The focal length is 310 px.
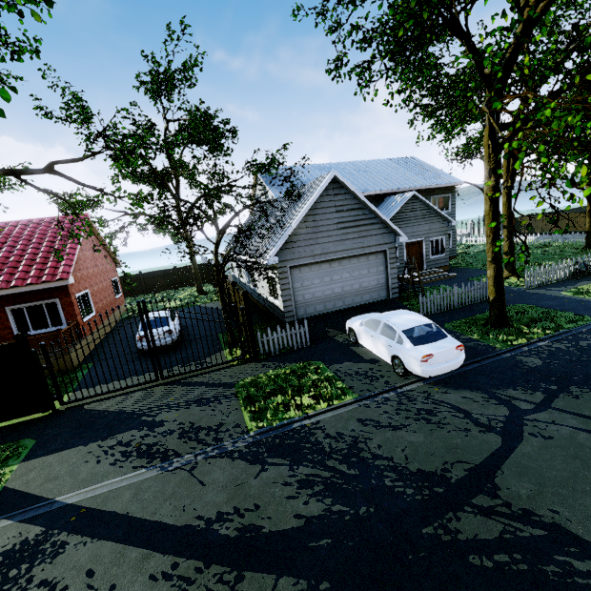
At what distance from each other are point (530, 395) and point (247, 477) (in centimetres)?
693

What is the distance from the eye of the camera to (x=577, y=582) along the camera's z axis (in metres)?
3.73

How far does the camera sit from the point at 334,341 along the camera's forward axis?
12.2 m

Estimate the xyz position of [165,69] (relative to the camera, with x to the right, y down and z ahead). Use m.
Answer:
(-6.46, -11.24, 15.22)

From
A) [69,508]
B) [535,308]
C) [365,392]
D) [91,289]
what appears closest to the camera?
[69,508]

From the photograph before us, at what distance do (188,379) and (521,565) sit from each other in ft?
30.9

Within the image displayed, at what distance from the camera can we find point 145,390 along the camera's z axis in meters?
10.2

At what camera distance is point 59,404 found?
9.65 m

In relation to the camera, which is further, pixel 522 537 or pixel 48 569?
pixel 48 569

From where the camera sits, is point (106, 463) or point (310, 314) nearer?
point (106, 463)

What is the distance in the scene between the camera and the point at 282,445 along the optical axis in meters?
6.85

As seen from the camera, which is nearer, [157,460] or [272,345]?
[157,460]

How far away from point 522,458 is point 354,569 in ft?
12.3

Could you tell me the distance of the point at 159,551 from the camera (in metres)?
4.80

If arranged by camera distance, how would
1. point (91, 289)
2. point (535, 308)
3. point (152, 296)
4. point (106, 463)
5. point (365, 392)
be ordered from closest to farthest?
1. point (106, 463)
2. point (365, 392)
3. point (535, 308)
4. point (91, 289)
5. point (152, 296)

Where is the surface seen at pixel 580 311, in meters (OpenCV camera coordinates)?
(11.27, 0.62, 12.10)

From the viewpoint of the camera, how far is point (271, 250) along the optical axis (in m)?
13.1

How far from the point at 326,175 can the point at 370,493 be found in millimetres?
11825

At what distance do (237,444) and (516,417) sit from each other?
627 cm

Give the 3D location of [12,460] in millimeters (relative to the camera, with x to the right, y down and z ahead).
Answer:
(-6993, 4093, 7464)

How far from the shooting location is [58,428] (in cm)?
858

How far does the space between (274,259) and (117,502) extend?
9.17 metres

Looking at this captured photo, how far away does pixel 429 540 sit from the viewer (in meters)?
4.42
